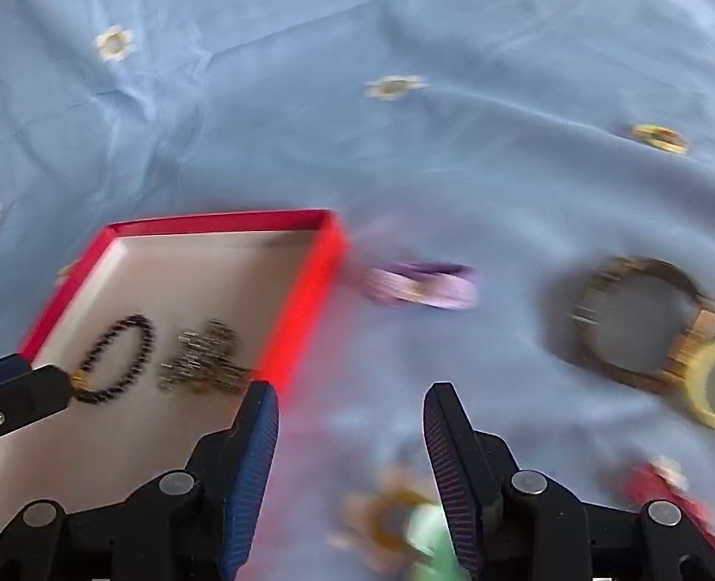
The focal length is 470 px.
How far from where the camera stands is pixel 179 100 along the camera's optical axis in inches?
17.44

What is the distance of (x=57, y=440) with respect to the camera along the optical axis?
24.4 cm

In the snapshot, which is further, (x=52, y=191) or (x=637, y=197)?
(x=52, y=191)

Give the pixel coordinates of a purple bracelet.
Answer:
[420,286]

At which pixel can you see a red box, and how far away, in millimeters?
(313, 268), 231 millimeters

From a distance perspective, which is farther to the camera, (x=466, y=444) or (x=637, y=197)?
(x=637, y=197)

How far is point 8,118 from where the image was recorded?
1.587ft

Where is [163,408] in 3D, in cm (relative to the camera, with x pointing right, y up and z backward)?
(-10.6, -6.5, -23.7)

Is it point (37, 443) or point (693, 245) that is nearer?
point (693, 245)

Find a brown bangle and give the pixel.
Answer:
(634, 324)

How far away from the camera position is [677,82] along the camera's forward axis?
25.6 centimetres

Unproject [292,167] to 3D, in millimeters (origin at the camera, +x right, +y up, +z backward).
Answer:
(-45, 85, -320)

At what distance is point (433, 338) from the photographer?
211mm

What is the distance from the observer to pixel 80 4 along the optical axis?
400 mm

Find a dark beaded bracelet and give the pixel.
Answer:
(117, 359)

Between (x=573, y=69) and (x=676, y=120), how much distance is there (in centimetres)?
8.9

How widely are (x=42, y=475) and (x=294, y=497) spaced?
0.176 metres

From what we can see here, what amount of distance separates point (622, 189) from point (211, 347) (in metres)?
0.236

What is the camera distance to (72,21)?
40.6cm

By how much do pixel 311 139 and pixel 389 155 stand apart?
0.243 ft

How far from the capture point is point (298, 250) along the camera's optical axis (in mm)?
278
